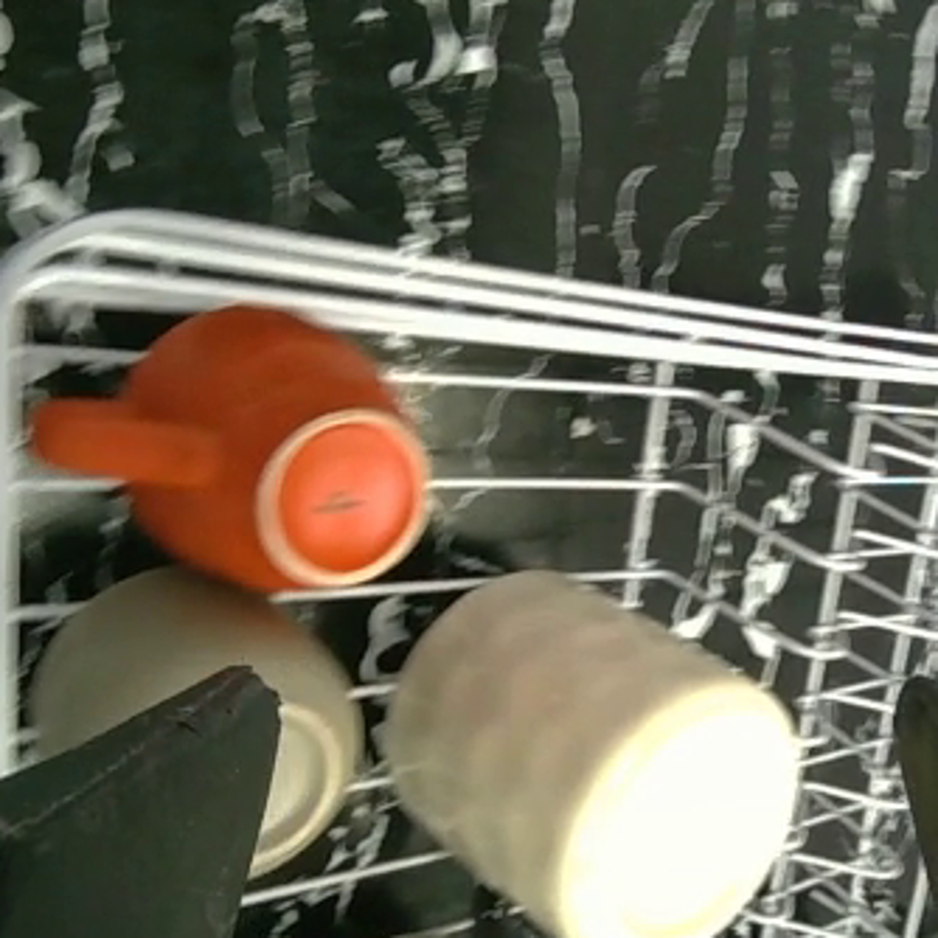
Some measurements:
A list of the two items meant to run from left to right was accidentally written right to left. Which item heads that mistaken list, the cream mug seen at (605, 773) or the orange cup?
The cream mug.
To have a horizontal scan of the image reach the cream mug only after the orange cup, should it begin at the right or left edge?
Left.
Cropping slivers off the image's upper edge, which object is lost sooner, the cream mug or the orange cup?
The orange cup.
